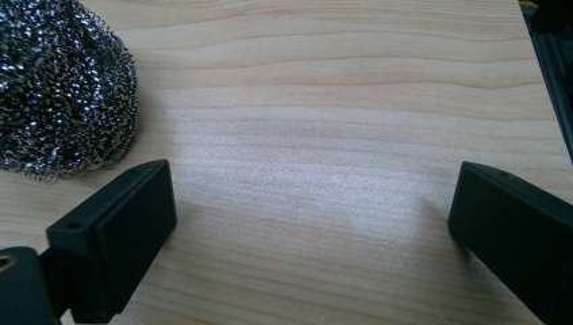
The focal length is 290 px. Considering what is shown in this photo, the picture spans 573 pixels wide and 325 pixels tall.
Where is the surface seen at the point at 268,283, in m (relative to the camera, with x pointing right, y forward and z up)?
(-0.006, 0.093, -0.039)

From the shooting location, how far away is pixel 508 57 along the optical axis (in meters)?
0.130

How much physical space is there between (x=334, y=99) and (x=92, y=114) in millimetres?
86

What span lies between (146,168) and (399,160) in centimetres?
8.7

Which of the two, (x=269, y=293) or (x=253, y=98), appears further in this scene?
(x=253, y=98)

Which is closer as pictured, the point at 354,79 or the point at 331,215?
the point at 331,215

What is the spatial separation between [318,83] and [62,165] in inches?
3.74

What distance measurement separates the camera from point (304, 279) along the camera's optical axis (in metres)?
0.094

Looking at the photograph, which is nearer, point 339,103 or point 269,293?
point 269,293

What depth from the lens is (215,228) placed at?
101mm

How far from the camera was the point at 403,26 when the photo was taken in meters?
0.138

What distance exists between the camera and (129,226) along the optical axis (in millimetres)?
65

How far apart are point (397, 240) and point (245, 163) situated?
0.061m

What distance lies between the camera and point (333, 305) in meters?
0.091

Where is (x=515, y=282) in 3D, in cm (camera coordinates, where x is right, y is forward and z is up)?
(5.3, 6.8, -2.8)

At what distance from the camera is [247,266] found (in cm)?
9.6

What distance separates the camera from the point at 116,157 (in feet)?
0.345
